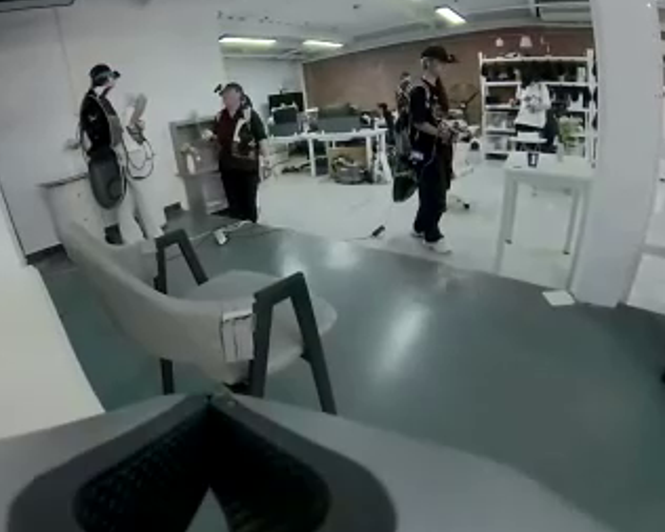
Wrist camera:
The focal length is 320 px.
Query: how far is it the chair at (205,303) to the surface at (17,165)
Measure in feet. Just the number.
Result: 9.3
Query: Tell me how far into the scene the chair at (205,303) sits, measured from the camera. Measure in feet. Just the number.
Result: 1.5
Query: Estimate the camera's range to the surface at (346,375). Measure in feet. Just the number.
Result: 3.9
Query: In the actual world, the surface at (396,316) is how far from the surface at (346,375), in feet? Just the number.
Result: 1.5
